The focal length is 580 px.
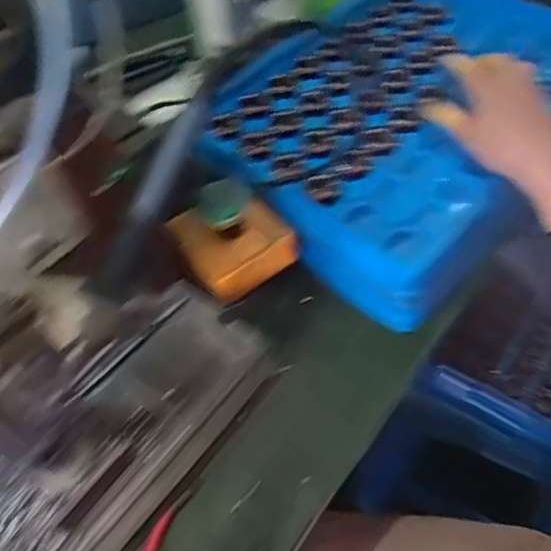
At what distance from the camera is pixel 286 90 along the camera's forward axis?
548 millimetres

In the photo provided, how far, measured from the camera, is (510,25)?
615 mm

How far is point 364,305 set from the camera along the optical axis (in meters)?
0.467

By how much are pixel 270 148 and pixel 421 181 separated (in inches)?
5.25

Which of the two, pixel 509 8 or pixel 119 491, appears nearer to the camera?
pixel 119 491

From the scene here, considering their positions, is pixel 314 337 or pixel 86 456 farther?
pixel 314 337

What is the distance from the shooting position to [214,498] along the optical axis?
1.347 feet

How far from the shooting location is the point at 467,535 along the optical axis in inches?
21.51

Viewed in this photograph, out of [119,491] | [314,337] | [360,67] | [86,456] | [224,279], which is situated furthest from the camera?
[314,337]

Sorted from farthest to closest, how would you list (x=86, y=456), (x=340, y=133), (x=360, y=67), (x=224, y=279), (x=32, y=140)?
1. (x=360, y=67)
2. (x=340, y=133)
3. (x=224, y=279)
4. (x=86, y=456)
5. (x=32, y=140)

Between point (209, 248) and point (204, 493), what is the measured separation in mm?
181

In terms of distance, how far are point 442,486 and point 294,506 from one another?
294mm

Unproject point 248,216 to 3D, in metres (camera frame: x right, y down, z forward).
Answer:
(-0.021, -0.046, 0.452)

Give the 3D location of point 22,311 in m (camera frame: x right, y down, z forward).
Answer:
(-0.112, 0.016, 0.262)

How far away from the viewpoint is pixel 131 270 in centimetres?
41.8

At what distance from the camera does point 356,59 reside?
1.884ft

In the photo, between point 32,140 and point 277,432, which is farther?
point 277,432

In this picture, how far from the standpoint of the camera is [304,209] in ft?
1.464

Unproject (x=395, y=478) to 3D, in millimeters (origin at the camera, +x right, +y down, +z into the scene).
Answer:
(138, 234, 660)

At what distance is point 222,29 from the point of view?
626 millimetres

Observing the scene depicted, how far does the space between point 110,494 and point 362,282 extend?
0.232 metres

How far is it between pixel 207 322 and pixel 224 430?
79 millimetres

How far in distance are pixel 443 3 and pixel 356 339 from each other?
413mm
